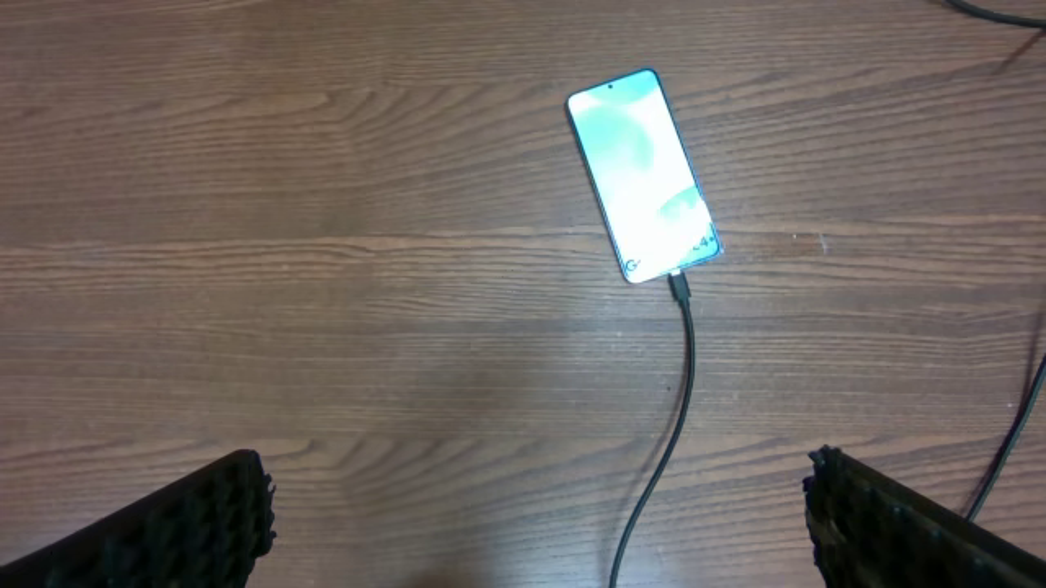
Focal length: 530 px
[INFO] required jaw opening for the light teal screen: 7 centimetres
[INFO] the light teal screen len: 16 centimetres
